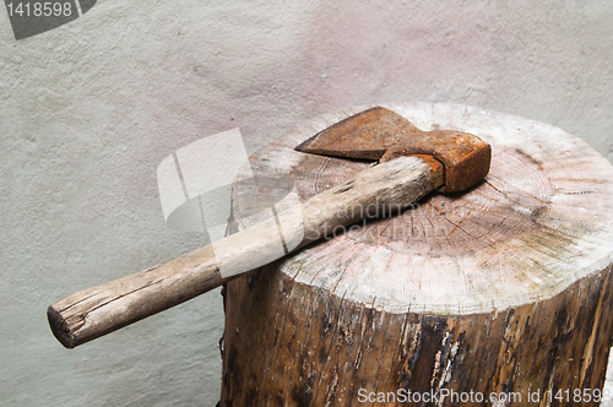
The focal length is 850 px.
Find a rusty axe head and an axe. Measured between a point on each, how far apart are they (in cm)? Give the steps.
Rusty axe head: pixel (403, 141), depth ≈ 70.4 cm
Axe: pixel (300, 221), depth ≈ 60.8 cm
Difference across the image ≈ 10.6 cm
Depth difference = 70.4 - 60.8 = 9.6 cm
Total distance = √(difference across the image² + depth difference²) = √(10.6² + 9.6²) = 14.3 cm
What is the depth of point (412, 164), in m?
0.661
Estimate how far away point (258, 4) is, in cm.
83.7
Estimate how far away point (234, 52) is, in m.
0.840
